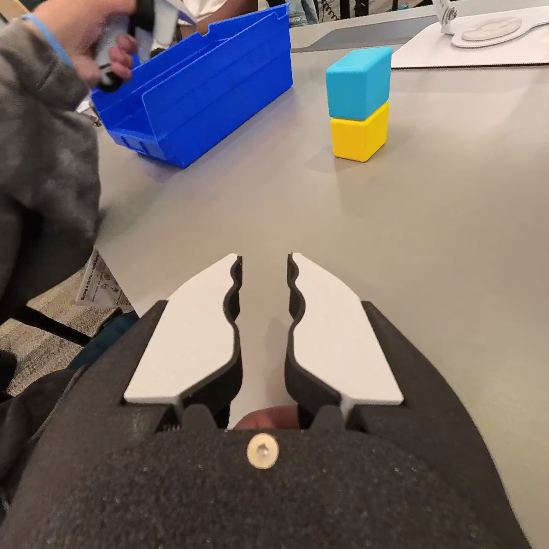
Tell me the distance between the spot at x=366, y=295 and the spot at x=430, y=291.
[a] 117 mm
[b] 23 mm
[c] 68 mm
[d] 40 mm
[d]
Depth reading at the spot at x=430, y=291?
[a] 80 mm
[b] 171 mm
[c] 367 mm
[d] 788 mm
[b]
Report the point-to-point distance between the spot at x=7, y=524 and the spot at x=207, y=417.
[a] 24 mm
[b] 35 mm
[b]
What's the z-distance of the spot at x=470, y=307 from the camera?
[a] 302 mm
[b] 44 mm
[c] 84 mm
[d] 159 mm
[d]
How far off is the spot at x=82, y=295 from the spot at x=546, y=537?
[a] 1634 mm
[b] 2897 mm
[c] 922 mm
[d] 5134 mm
[c]
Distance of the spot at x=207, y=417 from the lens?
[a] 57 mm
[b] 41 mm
[a]
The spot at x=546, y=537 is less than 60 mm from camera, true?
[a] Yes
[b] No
[b]
